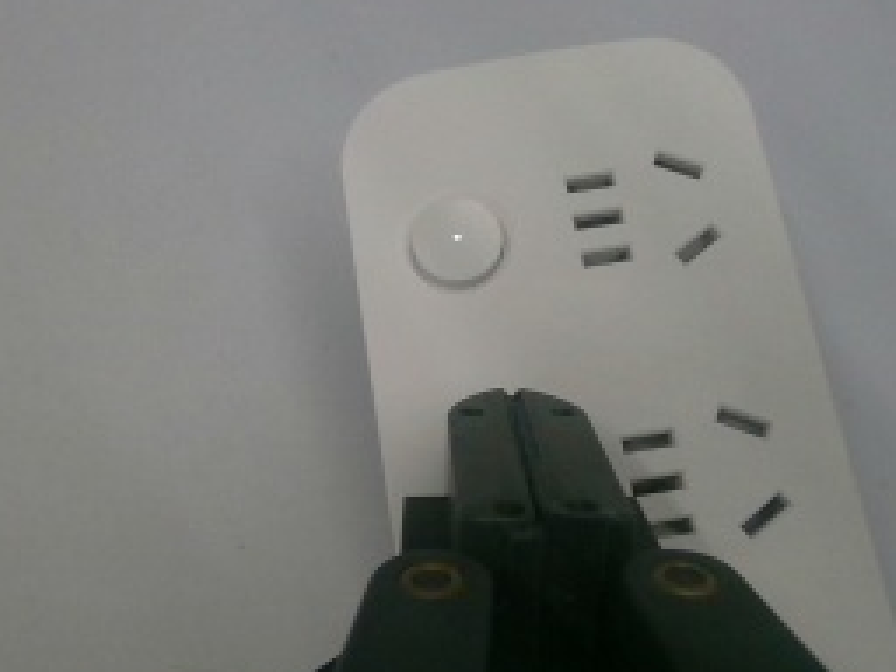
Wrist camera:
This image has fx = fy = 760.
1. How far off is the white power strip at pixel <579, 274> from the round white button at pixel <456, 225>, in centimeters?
2.0 centimeters.
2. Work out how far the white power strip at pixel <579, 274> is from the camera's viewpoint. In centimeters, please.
11.6 centimeters.
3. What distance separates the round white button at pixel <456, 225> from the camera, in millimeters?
118 millimeters.
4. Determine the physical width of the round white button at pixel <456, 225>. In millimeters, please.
14 millimeters.
